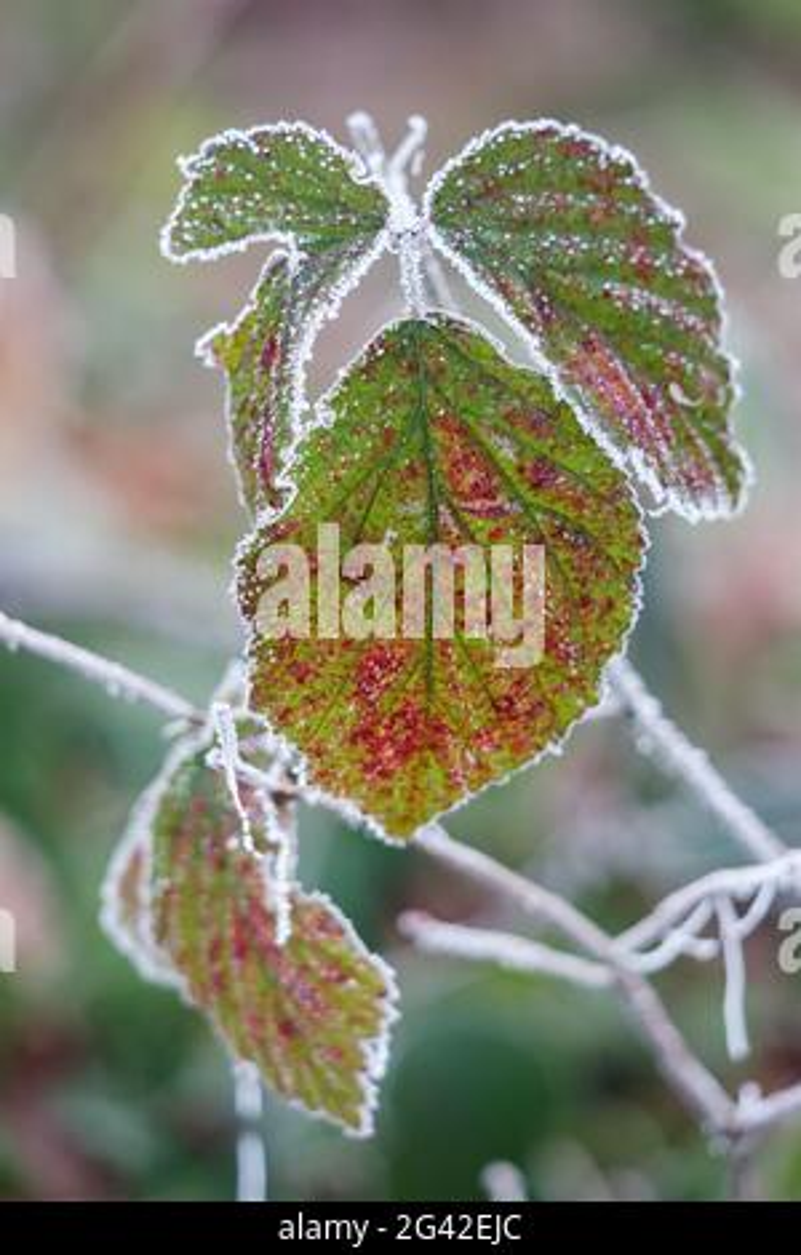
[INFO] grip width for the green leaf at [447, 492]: 5.4 centimetres
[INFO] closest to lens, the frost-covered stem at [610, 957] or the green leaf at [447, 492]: The green leaf
